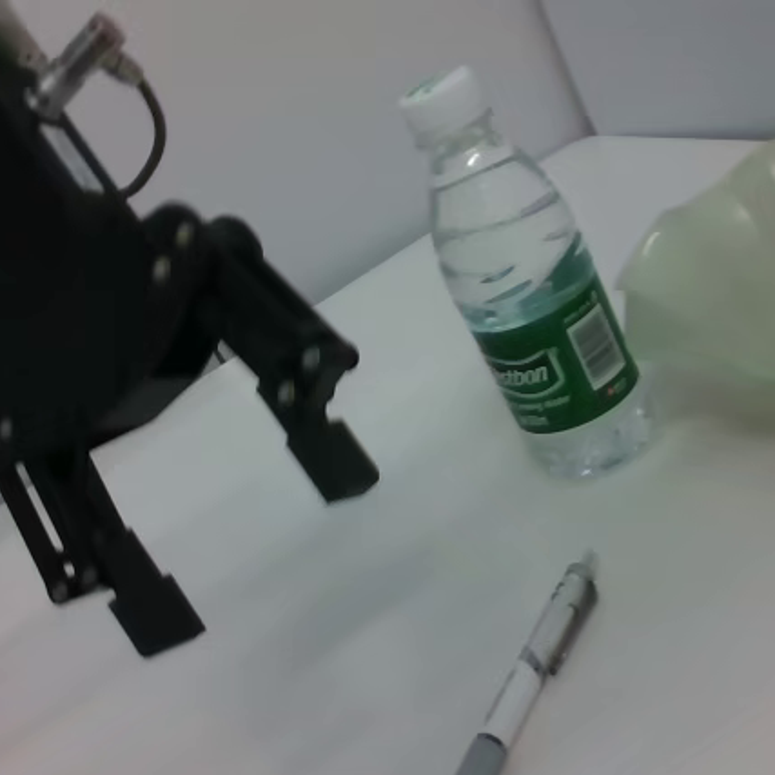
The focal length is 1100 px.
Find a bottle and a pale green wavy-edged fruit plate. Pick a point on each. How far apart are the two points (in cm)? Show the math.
Bottle: pixel (516, 262), depth ≈ 43.3 cm
Pale green wavy-edged fruit plate: pixel (710, 280), depth ≈ 51.6 cm
Difference in the image plane ≈ 9.6 cm
Depth difference = 51.6 - 43.3 = 8.3 cm
Distance = √(difference in the image plane² + depth difference²) = √(9.6² + 8.3²) = 12.7 cm
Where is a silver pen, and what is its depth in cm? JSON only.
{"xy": [572, 599], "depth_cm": 40.5}
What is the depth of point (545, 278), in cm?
43.6
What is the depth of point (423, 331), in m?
0.713
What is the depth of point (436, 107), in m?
0.414
